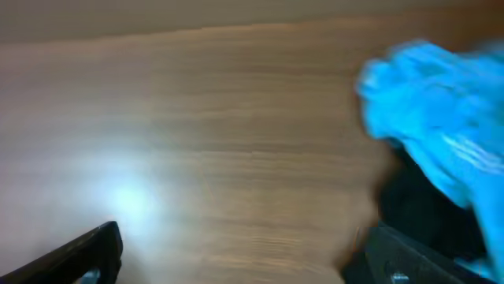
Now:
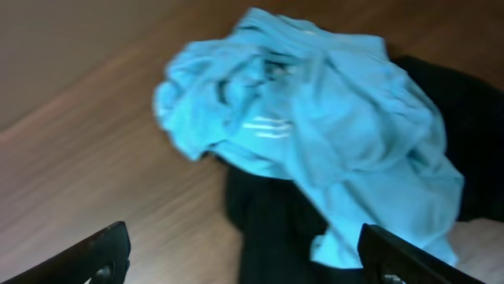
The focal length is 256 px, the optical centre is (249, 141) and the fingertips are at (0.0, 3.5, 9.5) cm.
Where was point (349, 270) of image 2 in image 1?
out of view
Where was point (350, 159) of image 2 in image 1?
out of view
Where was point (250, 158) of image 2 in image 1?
[434, 166]
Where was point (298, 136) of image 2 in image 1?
out of view
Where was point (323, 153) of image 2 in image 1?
out of view
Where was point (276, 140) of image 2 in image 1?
[477, 170]
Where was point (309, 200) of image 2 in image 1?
[481, 232]
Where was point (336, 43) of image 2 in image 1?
out of view
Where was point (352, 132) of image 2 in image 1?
out of view
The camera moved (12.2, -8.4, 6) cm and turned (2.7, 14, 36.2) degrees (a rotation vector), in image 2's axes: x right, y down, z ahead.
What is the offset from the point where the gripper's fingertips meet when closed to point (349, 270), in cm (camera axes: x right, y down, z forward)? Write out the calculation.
Same point in image 1: out of view, so can't triangulate
Depth by eye ≈ 23.0 cm
Right of the camera = (x − centre x) × depth / focal length = (349 − 249) × 23.0 / 256 = 9.0 cm
Down from the camera = (y − centre y) × depth / focal length = (270 − 141) × 23.0 / 256 = 11.6 cm
From the fingertips = (right, down, depth) − fingertips = (9.0, 11.6, 23.0) − (0.0, 3.5, 9.5) = (9.0, 8.1, 13.5) cm
Would the fingertips close on that exact spot? no
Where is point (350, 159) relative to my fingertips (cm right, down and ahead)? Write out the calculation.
Same point in image 1: out of view, so can't triangulate
Depth by eye ≈ 21.3 cm
Right of the camera = (x − centre x) × depth / focal length = (350 − 249) × 21.3 / 256 = 8.4 cm
Down from the camera = (y − centre y) × depth / focal length = (159 − 141) × 21.3 / 256 = 1.5 cm
From the fingertips = (right, down, depth) − fingertips = (8.4, 1.5, 21.3) − (0.0, 3.5, 9.5) = (8.4, -2.0, 11.8) cm
Would the fingertips close on that exact spot? no
